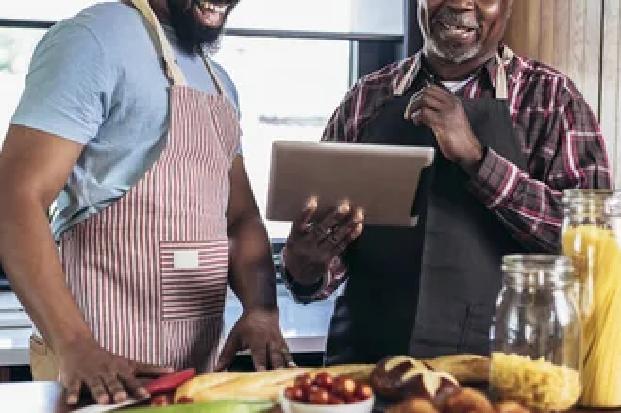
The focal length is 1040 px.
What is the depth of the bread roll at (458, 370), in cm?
147.6
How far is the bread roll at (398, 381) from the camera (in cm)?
135.4
